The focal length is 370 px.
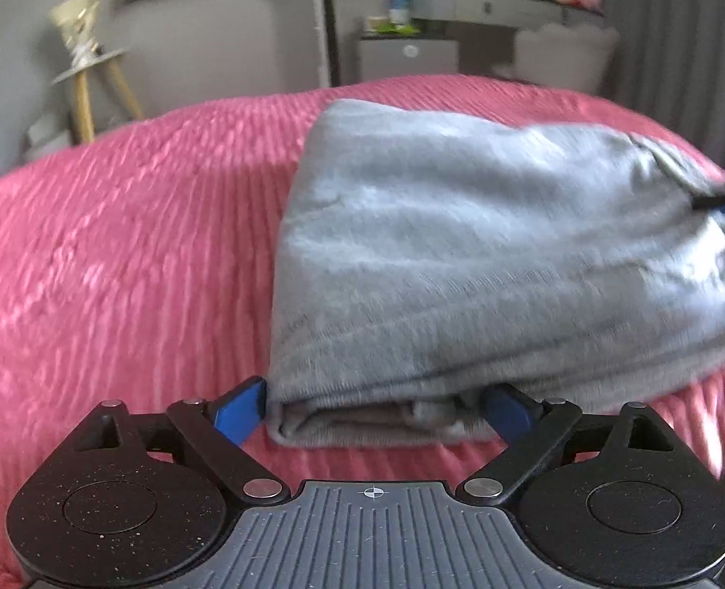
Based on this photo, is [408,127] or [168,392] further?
[408,127]

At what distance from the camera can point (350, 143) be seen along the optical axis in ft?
0.736

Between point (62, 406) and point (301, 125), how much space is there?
0.399 metres

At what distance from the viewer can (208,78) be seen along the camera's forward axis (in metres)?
1.579

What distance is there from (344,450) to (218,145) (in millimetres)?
401

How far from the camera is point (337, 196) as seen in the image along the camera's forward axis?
0.206m

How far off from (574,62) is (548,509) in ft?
5.124

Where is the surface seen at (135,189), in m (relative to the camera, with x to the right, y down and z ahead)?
(-0.266, -0.121, 0.370)

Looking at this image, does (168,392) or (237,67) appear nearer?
(168,392)

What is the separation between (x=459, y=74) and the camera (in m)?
1.333

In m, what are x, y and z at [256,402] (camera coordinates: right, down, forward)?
(-0.038, 0.039, 0.127)

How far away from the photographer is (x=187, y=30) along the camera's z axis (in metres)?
1.371

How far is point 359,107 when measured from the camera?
257 millimetres

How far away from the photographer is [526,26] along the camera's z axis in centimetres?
114.5

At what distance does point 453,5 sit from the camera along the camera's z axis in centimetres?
112.0

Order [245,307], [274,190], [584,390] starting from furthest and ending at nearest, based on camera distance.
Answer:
1. [274,190]
2. [245,307]
3. [584,390]

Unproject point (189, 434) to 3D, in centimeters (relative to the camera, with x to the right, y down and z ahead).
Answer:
(-4.1, 3.3, 7.7)

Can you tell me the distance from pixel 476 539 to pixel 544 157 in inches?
9.31

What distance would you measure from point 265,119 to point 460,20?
1210 millimetres

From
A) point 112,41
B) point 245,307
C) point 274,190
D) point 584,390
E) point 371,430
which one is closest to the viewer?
point 584,390

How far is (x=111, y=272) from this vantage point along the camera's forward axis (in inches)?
10.23

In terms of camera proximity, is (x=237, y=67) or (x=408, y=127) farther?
(x=237, y=67)

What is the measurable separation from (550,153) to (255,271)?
8.56 inches
